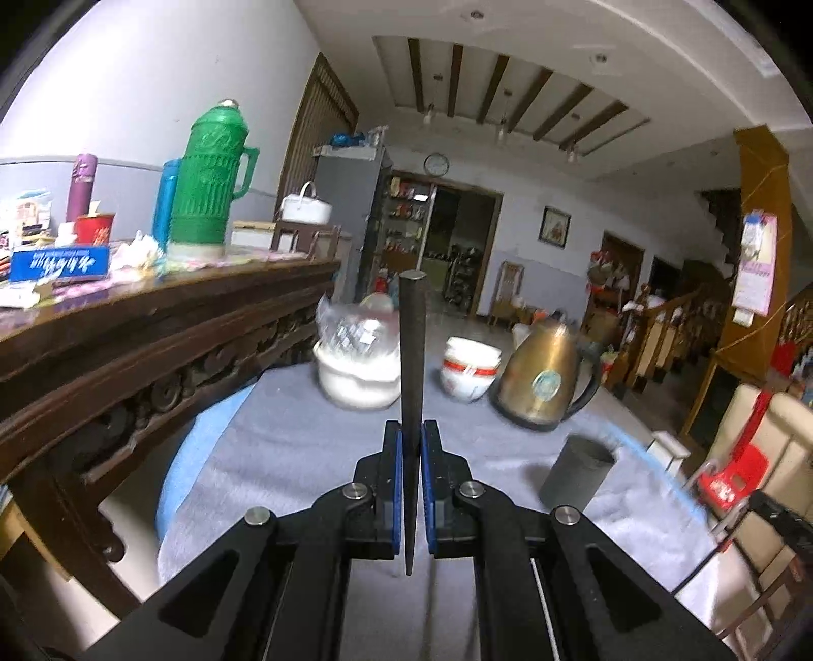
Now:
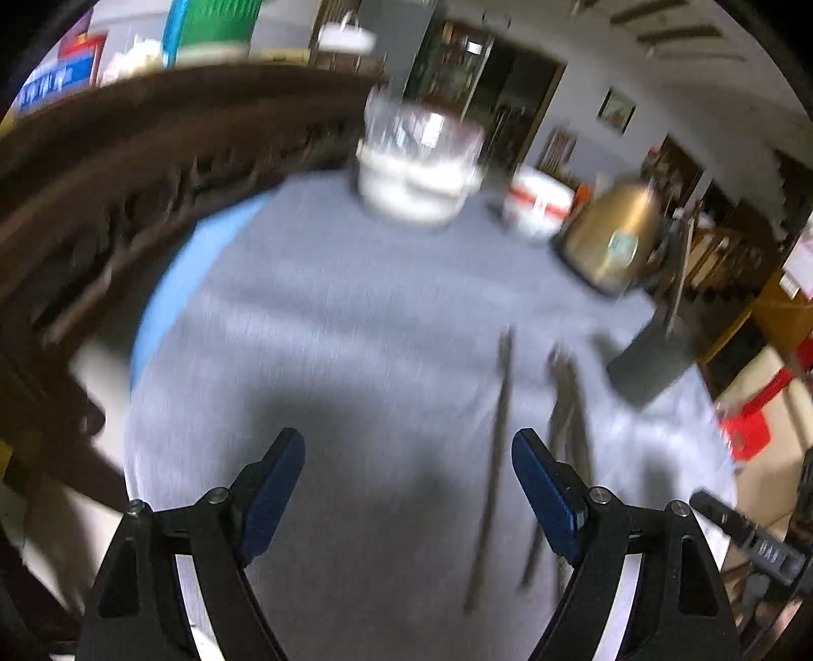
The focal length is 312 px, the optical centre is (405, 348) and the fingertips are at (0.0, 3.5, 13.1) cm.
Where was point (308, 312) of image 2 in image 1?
[289, 484]
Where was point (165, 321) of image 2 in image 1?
[184, 486]
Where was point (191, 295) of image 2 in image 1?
[202, 468]
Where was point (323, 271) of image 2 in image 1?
[298, 452]
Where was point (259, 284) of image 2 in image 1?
[252, 462]
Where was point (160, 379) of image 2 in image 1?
[186, 525]
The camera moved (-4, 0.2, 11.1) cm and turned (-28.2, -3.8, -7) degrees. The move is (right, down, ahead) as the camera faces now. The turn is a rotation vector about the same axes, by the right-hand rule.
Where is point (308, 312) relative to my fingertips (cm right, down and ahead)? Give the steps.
Match in image 1: (289, 484)
Lens distortion: too large to triangulate
Depth ≈ 24.9 cm
Right of the camera ≈ -8.0 cm
Down from the camera ≈ -3.0 cm
From the fingertips = (right, down, depth) - fingertips = (-8.0, -3.0, 24.9) - (0.0, 3.5, 13.1) = (-8.0, -6.5, 11.8) cm
Would closing now pinch that exact spot? no
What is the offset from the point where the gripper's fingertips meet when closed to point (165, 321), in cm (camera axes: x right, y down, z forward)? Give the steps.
Match in image 1: (184, 486)
Lens distortion: too large to triangulate
Depth ≈ 19.8 cm
Right of the camera ≈ -19.5 cm
Down from the camera ≈ -2.3 cm
From the fingertips = (right, down, depth) - fingertips = (-19.5, -2.3, 19.8) - (0.0, 3.5, 13.1) = (-19.5, -5.8, 6.7) cm
Would closing now pinch that exact spot? no
